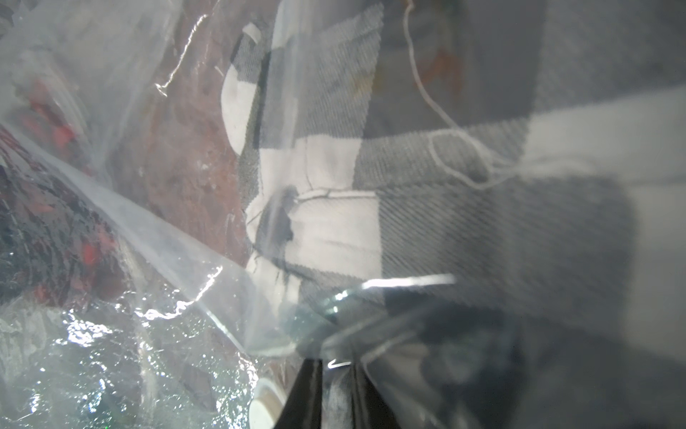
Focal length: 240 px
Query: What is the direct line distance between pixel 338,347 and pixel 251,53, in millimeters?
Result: About 142 millimeters.
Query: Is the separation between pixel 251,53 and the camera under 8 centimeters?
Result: no
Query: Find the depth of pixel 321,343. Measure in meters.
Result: Depth: 0.104 meters.
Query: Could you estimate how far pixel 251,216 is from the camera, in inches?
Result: It's 5.6 inches away.
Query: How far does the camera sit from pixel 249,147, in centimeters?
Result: About 13.5 centimeters from the camera.
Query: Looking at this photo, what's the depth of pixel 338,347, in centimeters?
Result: 9.1 centimeters from the camera.
